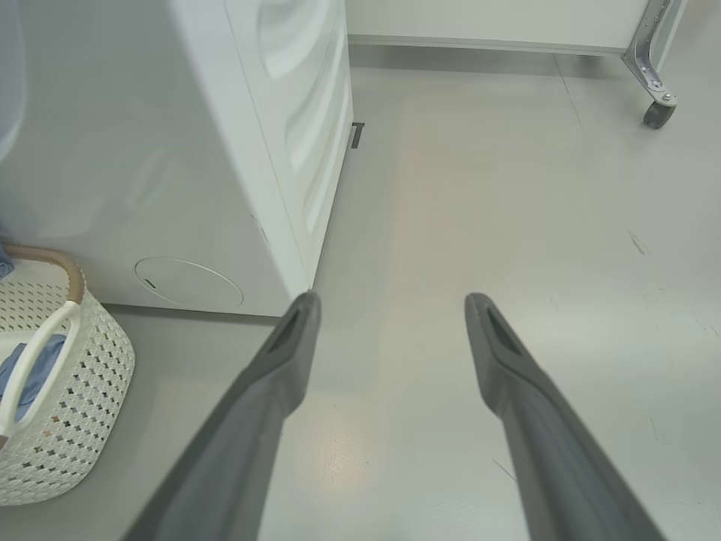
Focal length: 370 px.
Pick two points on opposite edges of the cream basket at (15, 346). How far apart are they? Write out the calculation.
Actual size ≈ 24.7 cm
Edge pixels: (15, 246), (15, 504)
Size in pixels = 504 − 246 = 258 px
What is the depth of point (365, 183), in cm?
65.4
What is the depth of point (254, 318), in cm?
48.8
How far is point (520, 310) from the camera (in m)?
0.493
